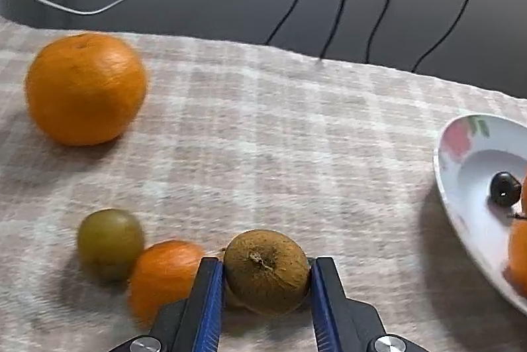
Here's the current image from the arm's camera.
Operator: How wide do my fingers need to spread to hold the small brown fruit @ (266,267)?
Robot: 1.0 inches
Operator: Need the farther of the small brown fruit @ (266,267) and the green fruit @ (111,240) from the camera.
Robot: The green fruit
